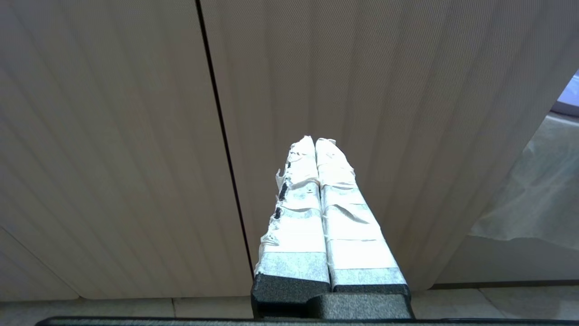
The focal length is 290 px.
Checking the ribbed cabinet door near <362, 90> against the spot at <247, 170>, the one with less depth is the ribbed cabinet door near <362, 90>.
